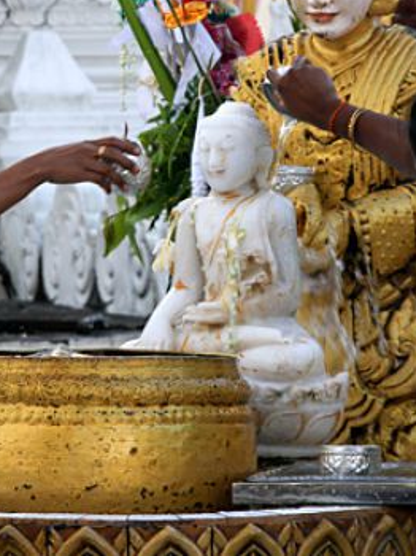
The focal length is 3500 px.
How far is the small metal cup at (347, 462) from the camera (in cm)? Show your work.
Endpoints: (319, 460), (381, 460)
Real span: about 9.0 cm
Apparent span = 381 - 319 = 62 px
Distance = focal length * real span / apparent span = 3500 * 9.0 / 62 = 508.1 cm
